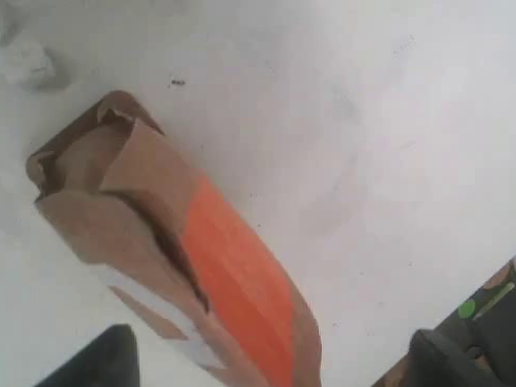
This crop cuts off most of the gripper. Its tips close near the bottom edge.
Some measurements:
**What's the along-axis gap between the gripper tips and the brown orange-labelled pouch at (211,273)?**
3.1 cm

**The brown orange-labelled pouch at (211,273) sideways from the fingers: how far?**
Left 1.6 cm

